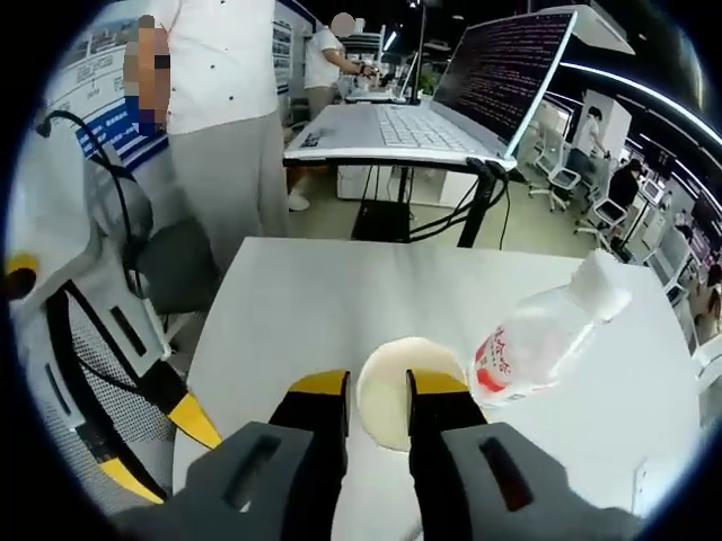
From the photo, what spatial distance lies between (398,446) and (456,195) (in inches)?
73.59

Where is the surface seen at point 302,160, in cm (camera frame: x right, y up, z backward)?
(-7.1, 10.5, -21.9)

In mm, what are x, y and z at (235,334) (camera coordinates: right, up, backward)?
(-143, -74, -212)

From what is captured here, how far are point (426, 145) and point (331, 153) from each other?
100 mm

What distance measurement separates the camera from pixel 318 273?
281 mm

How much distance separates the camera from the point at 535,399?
17.7 centimetres

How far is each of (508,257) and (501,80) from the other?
0.27m

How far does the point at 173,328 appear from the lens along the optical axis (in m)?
0.82

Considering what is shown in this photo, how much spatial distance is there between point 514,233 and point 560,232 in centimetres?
74.4

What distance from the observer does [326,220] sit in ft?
5.42

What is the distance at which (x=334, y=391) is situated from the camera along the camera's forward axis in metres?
0.08

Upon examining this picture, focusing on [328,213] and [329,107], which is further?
[328,213]

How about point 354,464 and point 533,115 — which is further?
point 533,115

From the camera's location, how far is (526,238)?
5.671 ft

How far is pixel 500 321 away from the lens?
24.8 cm

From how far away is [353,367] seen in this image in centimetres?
20.4

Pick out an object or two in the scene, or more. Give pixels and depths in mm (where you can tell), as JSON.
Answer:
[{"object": "bottle", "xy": [542, 338], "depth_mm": 95}, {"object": "cup", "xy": [404, 392]}]

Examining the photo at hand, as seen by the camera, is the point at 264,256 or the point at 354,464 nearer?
the point at 354,464
